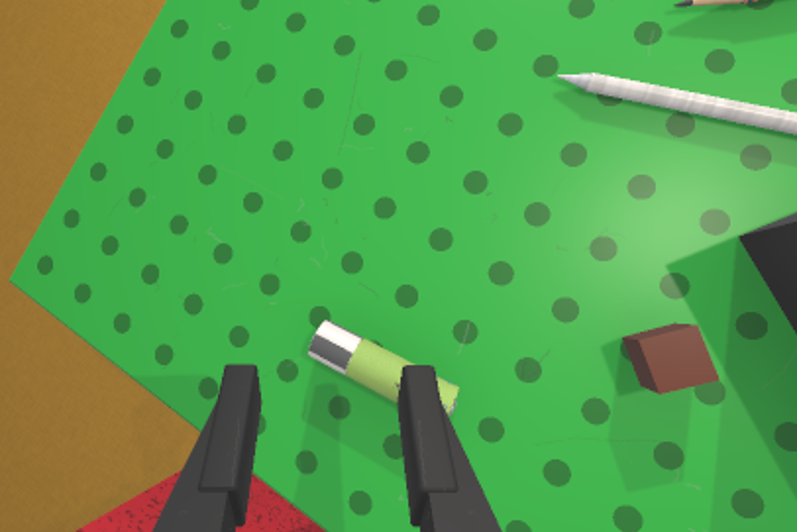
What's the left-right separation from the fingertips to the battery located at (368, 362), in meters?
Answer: right: 0.015 meters
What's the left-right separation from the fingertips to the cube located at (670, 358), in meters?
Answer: right: 0.124 meters
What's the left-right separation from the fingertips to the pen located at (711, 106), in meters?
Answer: right: 0.152 meters
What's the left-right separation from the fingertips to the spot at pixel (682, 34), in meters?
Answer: right: 0.149 meters
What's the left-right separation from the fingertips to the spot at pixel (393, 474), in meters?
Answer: right: 0.027 meters
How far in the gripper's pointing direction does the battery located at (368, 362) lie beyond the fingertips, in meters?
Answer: 0.053 meters
